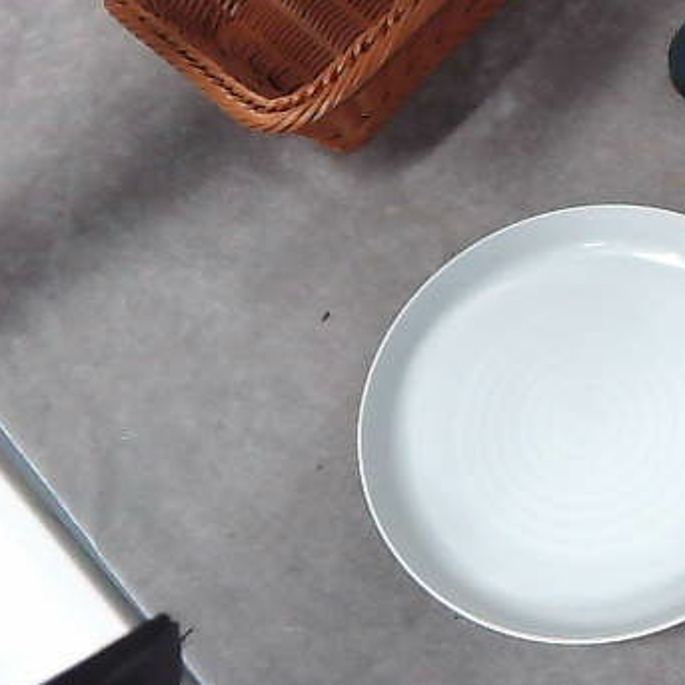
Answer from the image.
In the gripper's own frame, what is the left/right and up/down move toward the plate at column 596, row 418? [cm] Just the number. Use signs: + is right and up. 5.6, -5.8
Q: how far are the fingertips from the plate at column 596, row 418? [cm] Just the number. 25.1
